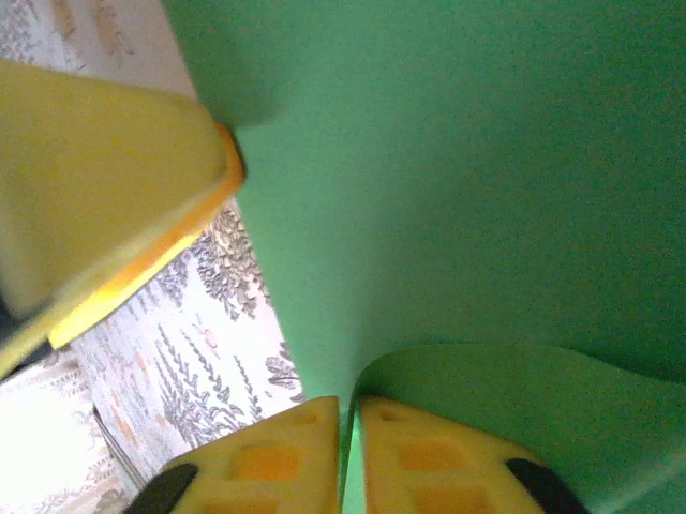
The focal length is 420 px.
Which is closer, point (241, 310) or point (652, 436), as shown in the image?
point (652, 436)

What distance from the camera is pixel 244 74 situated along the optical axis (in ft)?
0.276

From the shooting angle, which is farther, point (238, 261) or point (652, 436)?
point (238, 261)

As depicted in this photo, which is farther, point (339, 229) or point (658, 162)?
point (339, 229)

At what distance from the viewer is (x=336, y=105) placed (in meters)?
0.070

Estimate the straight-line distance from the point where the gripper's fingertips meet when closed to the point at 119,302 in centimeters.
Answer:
6.5

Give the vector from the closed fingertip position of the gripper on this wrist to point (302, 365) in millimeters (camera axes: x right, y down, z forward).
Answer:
(-12, -8, 14)

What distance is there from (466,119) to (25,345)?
0.072 m

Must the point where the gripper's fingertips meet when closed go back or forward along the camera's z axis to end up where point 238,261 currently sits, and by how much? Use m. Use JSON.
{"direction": "forward", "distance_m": 0.020}

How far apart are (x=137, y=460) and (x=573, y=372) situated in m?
0.474

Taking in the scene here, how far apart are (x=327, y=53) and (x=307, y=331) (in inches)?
2.40

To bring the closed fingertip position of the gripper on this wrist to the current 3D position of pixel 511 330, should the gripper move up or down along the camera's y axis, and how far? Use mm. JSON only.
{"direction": "up", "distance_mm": 25}

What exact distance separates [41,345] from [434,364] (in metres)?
0.082

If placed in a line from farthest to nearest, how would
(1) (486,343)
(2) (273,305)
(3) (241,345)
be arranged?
(3) (241,345)
(2) (273,305)
(1) (486,343)

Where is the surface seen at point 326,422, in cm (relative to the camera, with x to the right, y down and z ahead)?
(-0.4, 3.0, 7.6)

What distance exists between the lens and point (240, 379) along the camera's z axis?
141mm

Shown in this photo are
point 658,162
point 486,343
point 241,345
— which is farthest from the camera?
point 241,345

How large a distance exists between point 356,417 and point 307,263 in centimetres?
3.4

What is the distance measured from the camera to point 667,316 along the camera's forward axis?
0.148 feet

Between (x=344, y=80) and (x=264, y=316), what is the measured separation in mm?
68

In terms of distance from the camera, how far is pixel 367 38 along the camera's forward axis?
0.200 ft

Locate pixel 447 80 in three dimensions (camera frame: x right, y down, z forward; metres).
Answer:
(0.013, -0.023, 0.054)

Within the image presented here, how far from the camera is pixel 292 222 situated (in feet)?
0.294

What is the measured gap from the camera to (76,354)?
19.06 inches

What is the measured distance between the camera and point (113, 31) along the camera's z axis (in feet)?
0.397

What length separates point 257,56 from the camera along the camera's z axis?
3.13 inches

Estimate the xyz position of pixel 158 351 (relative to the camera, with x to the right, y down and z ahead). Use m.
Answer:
(-0.094, 0.048, 0.209)
